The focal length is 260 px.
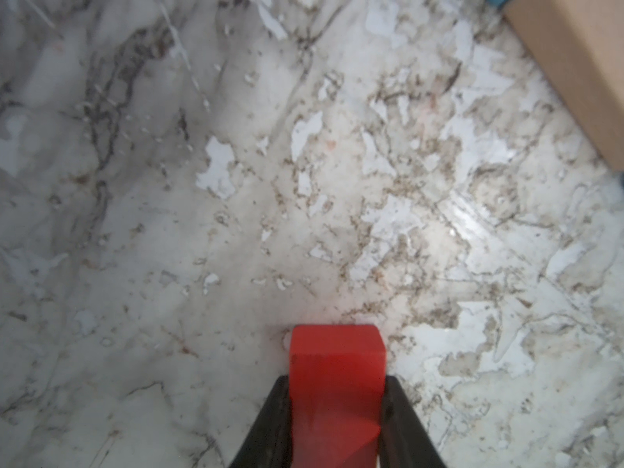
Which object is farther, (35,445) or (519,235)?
(35,445)

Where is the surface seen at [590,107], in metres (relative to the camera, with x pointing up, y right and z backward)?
(0.033, 0.077, -0.068)

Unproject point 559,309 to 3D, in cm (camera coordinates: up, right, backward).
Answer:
(-2.6, 9.1, -8.9)

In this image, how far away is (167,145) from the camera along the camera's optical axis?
0.08 metres

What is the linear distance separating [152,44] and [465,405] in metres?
0.16

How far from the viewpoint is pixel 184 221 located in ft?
0.29

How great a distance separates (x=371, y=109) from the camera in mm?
78

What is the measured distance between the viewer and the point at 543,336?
92 millimetres

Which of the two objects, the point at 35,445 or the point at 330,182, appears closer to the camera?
the point at 330,182

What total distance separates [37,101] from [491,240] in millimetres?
144

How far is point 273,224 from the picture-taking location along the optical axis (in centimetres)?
8.6

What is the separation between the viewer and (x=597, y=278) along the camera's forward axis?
8.6 cm

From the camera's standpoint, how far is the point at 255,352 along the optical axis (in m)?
0.10

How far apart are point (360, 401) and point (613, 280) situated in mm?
99

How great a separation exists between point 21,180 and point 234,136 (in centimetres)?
6.6

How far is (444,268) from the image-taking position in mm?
87

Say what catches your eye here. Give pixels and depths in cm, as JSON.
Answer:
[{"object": "red block", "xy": [336, 348], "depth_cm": 8.0}]
